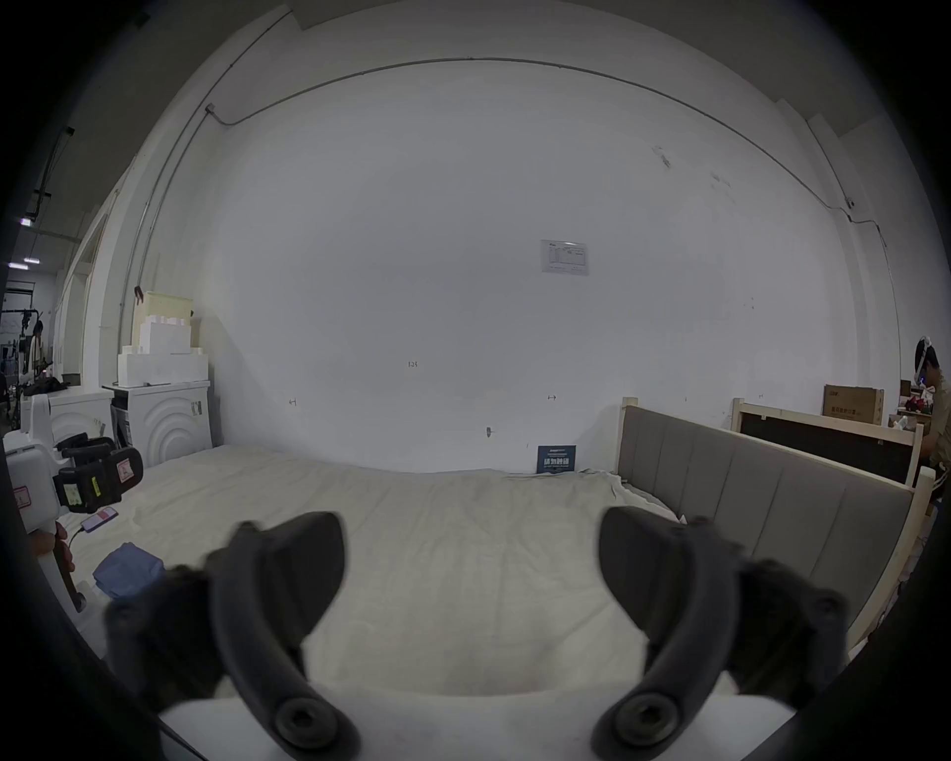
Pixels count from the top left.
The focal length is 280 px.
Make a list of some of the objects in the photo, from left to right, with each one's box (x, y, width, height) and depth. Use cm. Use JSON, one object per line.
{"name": "dark blue sign", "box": [536, 445, 40, 29], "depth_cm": 119.4}
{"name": "white paper notice", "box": [541, 240, 47, 35], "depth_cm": 115.7}

